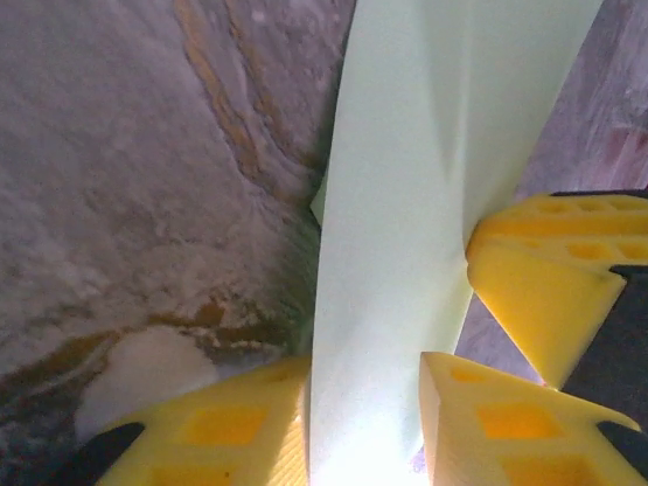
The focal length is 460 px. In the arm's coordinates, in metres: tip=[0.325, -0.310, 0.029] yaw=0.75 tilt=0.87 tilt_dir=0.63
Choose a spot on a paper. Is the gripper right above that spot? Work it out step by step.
Paper: at (475, 15)
Spot straight below the gripper: (335, 356)
Error right in the picture ≈ 0.047 m
Error up in the picture ≈ 0.063 m
Picture right, in the arm's axes = (cos(yaw), sin(yaw)) = (cos(0.75), sin(0.75)) = (0.732, 0.682)
Picture up, in the arm's axes = (-sin(yaw), cos(yaw)) = (-0.682, 0.732)
Move = error right × picture right + error up × picture up = 0.047 × (0.732, 0.682) + 0.063 × (-0.682, 0.732) = (-0.009, 0.078) m
Target = tip + move = (0.325, -0.310) + (-0.009, 0.078) = (0.316, -0.232) m
Length of the move = √((-0.009)² + 0.078²) = 0.079 m
Lined up (within 0.02 m)? 0.079 ≥ 0.02, so no
